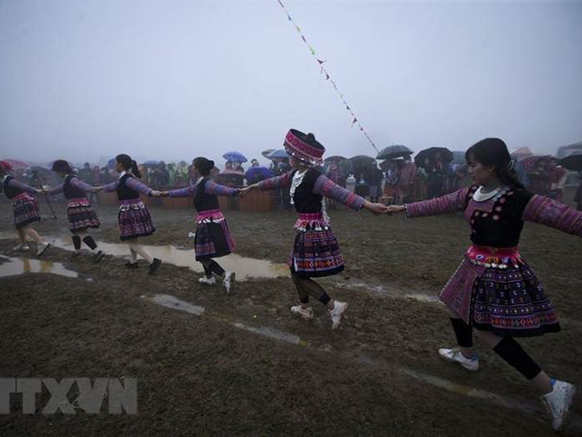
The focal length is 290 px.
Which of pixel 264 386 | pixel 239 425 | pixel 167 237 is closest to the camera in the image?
pixel 239 425

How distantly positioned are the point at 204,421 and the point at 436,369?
229 centimetres

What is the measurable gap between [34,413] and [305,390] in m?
2.33

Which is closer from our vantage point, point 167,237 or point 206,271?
point 206,271

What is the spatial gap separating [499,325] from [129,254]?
7.34 meters

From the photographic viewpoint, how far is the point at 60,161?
20.2 ft

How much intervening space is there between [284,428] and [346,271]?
12.0 feet

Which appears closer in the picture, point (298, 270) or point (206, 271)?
point (298, 270)

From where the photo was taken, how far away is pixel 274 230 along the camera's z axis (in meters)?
9.33

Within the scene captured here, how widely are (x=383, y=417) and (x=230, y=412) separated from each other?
4.17 ft

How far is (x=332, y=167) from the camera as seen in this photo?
1375cm

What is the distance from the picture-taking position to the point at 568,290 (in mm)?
4751

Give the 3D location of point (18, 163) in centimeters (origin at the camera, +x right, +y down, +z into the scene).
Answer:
(-2227, -445, 2280)

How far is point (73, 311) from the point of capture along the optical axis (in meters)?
4.08

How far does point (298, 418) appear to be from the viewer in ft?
7.66

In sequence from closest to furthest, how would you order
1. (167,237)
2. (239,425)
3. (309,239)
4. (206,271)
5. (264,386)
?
(239,425) < (264,386) < (309,239) < (206,271) < (167,237)

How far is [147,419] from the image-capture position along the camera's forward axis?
90.7 inches

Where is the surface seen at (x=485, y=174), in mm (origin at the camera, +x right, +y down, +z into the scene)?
(1544, -347, 2302)

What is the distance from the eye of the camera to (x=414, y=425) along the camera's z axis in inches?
90.2

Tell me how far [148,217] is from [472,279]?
5433 millimetres

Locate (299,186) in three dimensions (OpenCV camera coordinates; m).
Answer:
(0.10, -0.38, 3.39)

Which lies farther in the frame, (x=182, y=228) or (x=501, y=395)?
(x=182, y=228)

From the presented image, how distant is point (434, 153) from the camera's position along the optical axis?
1290 cm
